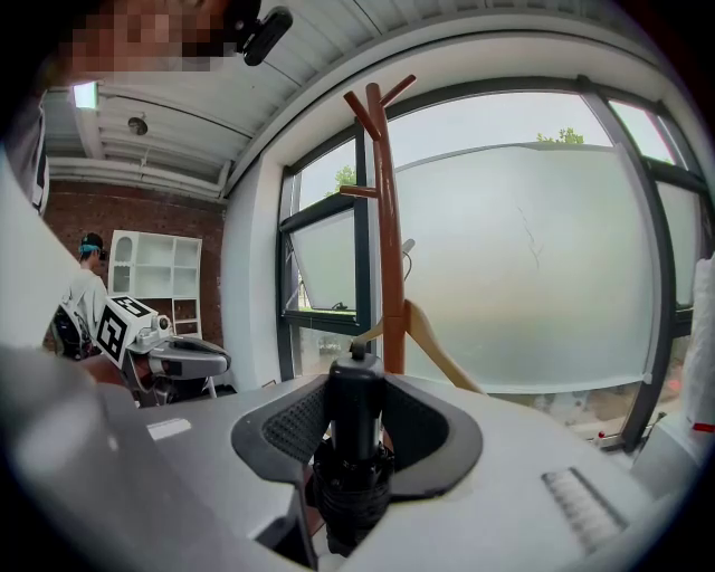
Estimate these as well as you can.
The camera sees the point at <368, 182> at a depth of 90.7 cm.
The z-distance from the camera to the point at <351, 251> is 113.3 cm.
The distance from the camera to the point at <221, 228> comes out to 181.0 cm.
When the point at <421, 270> and the point at <400, 251> are compared by distance to the camera, the closer is the point at <400, 251>.
In camera coordinates, the point at <217, 209> has a depth of 173.4 cm.
The point at <269, 213> has a depth from the camera of 134.6 cm.
